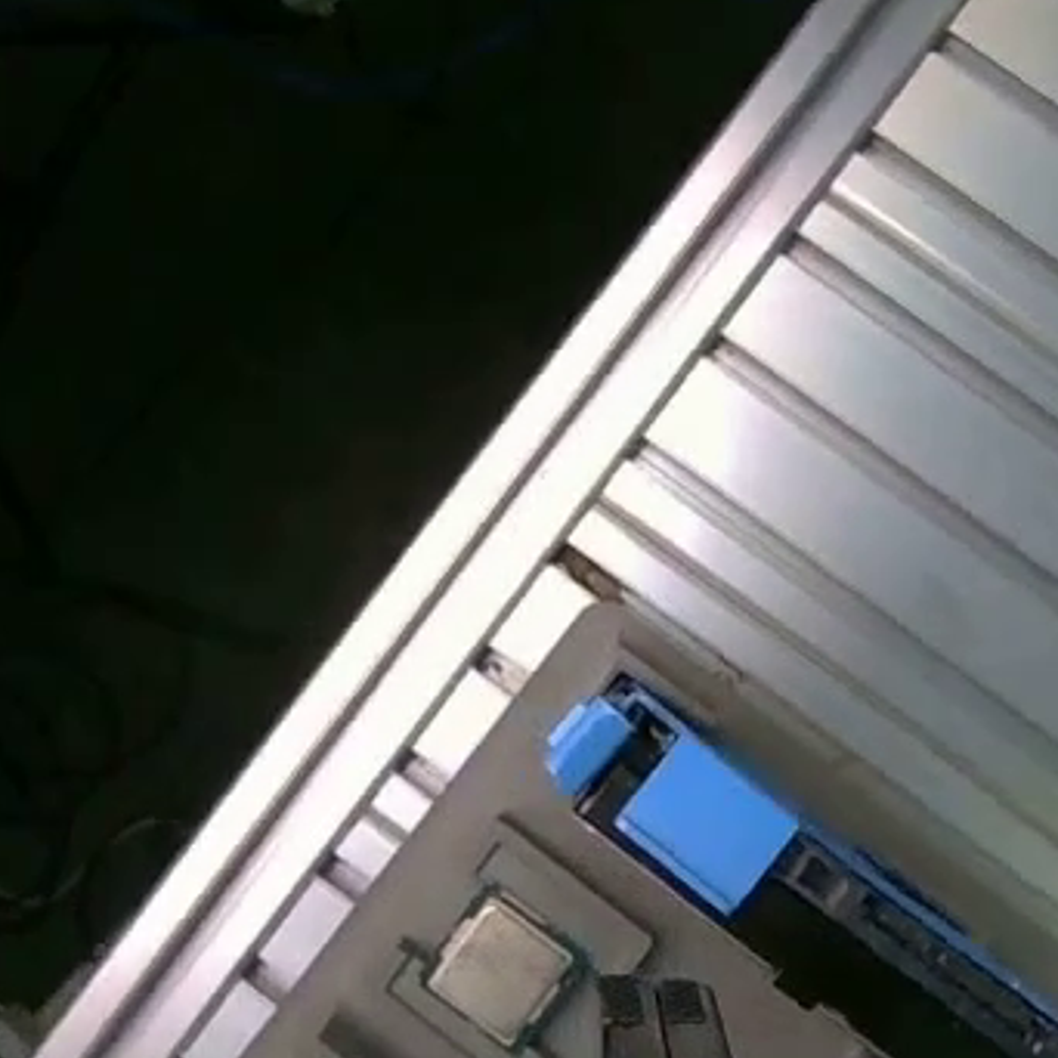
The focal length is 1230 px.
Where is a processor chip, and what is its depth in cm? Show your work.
Position in the image: (502, 972)
Edges: (453, 933), (549, 1007)
Span in the image = √((549 - 453)² + (1007 - 933)²) = 121 px
Physical span ≈ 3.5 cm
Depth = focal length · physical span / span in the image = 1230 · 3.5 / 121 = 35.6 cm
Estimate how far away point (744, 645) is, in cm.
37.3
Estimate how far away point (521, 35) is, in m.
1.243
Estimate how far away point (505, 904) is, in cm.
35.3
